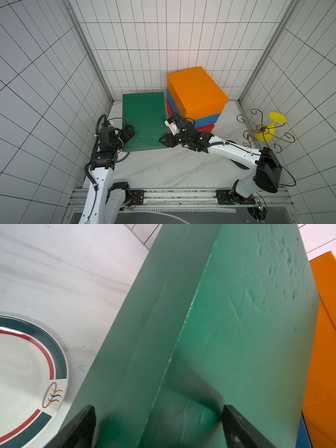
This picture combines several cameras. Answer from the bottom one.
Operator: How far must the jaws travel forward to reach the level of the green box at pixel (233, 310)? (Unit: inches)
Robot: 1.1 in
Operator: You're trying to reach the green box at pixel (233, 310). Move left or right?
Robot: right
